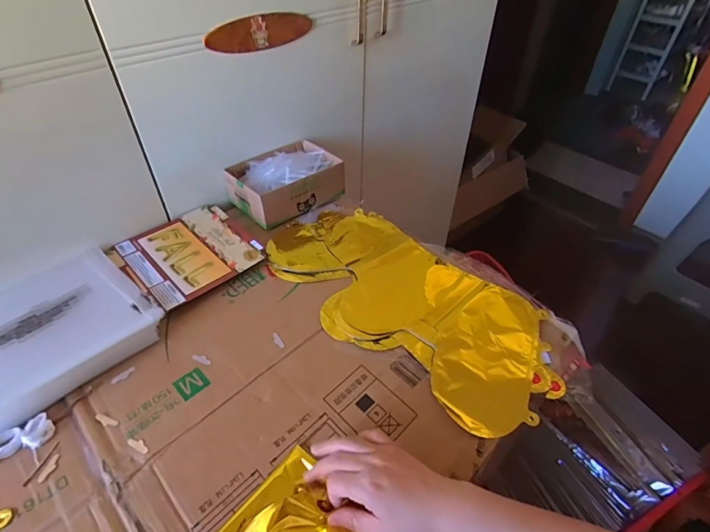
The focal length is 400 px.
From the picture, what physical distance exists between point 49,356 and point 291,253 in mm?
341

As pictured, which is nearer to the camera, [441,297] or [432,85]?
[441,297]

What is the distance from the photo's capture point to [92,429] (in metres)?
0.444

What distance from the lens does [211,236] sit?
67.0 cm

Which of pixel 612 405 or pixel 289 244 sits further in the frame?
pixel 612 405

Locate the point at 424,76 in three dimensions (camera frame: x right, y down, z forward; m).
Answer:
(0.226, -0.618, 1.296)

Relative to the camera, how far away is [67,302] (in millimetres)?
552

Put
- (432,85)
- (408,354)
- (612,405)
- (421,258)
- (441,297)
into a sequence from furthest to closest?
(432,85) → (612,405) → (421,258) → (441,297) → (408,354)

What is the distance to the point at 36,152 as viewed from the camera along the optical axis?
1.850 ft

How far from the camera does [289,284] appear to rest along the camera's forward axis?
0.607 m

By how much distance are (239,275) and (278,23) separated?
0.412m

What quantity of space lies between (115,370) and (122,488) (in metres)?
0.144

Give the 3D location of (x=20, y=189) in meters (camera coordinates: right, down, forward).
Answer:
(-0.472, -0.108, 0.568)

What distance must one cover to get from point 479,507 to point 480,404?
123 mm

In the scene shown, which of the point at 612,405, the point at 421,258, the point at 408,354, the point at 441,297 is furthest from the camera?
the point at 612,405

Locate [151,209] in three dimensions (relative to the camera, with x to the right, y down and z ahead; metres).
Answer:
(-0.341, -0.095, 0.675)

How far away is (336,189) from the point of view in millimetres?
763

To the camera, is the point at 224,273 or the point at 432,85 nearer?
the point at 224,273

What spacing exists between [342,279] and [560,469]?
0.473m

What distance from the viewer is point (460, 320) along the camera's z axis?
1.813 ft

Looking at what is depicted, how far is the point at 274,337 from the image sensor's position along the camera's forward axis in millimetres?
534

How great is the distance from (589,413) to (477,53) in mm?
963

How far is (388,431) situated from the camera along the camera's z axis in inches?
17.83
